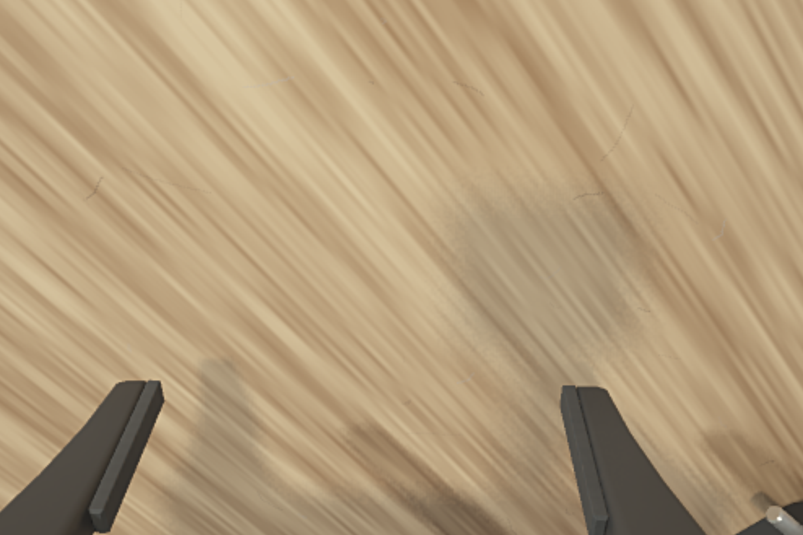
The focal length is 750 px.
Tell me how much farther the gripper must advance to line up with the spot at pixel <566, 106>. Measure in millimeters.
Approx. 31mm
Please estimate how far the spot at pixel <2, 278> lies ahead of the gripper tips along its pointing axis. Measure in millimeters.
Approx. 29mm
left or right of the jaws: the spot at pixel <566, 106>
Right
